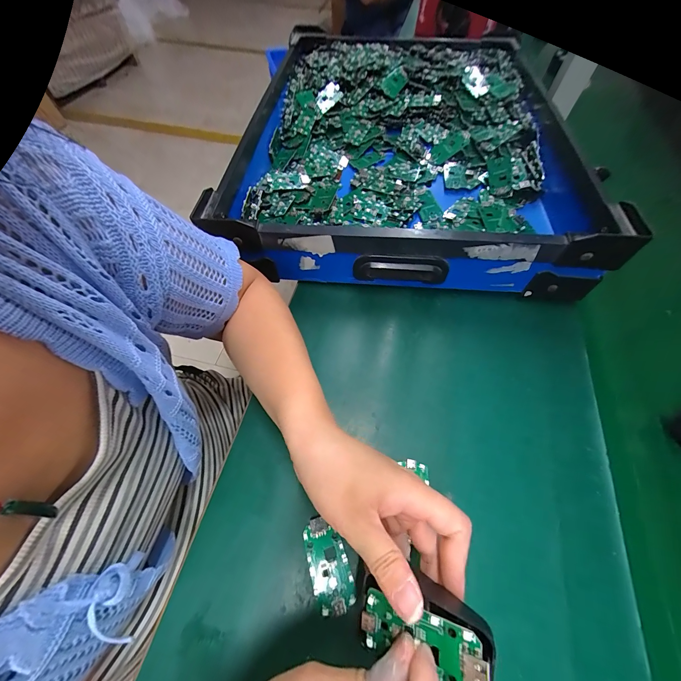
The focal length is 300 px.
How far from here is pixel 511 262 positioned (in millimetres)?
323

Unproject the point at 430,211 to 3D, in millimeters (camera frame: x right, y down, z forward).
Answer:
(131, -188, 437)

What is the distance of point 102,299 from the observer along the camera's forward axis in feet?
0.550

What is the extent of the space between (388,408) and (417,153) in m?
0.431

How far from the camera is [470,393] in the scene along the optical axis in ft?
1.039

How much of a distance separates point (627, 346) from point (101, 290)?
1379 millimetres

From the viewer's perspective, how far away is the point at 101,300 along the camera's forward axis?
16.7 cm

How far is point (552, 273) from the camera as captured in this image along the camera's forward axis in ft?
1.083

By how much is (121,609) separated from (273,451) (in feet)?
0.437

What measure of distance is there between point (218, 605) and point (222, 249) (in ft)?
0.937

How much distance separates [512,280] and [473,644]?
1.073 feet

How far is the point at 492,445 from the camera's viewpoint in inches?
11.40

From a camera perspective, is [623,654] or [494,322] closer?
[623,654]

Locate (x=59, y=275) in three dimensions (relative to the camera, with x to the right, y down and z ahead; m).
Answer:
(-0.141, -0.033, 0.150)

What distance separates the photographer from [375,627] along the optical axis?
0.168 m

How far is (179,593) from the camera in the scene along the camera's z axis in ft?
0.747

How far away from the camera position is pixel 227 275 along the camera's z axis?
0.261 m

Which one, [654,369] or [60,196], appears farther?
[654,369]

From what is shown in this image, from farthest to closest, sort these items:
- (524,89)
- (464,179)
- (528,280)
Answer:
(524,89), (464,179), (528,280)

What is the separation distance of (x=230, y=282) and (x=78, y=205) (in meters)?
0.117

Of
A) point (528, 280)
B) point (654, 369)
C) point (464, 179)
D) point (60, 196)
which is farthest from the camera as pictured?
point (654, 369)

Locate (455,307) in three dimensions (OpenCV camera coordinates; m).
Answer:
(0.141, -0.041, 0.364)

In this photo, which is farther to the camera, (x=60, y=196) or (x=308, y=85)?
(x=308, y=85)
